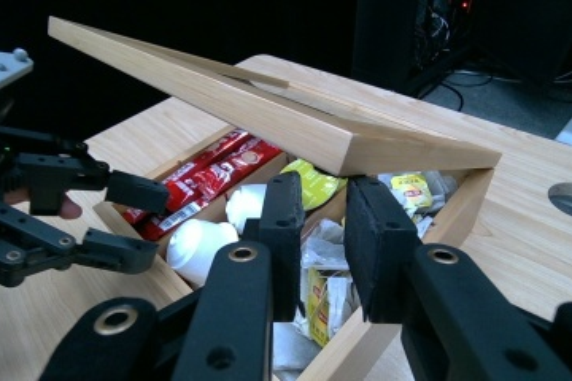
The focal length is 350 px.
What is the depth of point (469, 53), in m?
1.813
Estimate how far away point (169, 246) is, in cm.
23.2
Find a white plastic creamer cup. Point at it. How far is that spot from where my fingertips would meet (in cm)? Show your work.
Where the fingertips would meet: at (322, 210), depth ≈ 11.2 cm
White plastic creamer cup: at (200, 237), depth ≈ 22.5 cm
Forward = object depth − fingertip depth = 22.5 − 11.2 = 11.3 cm
Right of the fingertips ≈ -7.0 cm
Down from the fingertips ≈ 2.4 cm
Straight-line distance = √(forward² + right² + down²) = √(11.3² + (-7.0)² + 2.4²) = 13.5 cm
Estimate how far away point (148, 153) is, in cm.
44.7
